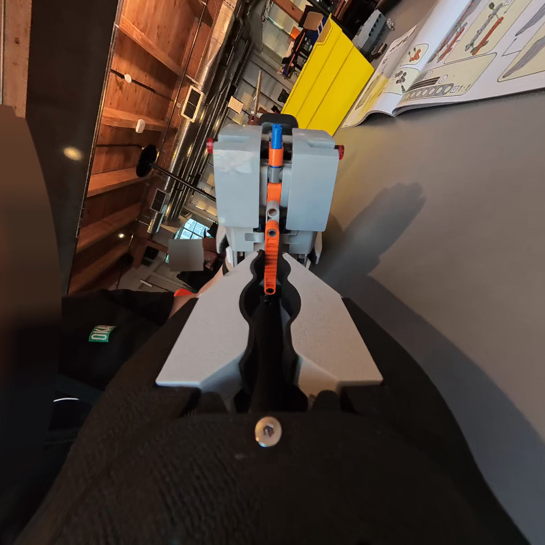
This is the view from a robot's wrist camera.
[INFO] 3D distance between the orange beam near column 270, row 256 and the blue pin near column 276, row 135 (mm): 65
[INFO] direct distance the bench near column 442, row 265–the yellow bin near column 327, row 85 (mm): 404
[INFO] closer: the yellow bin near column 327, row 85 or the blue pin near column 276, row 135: blue pin
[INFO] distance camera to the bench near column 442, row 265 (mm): 117
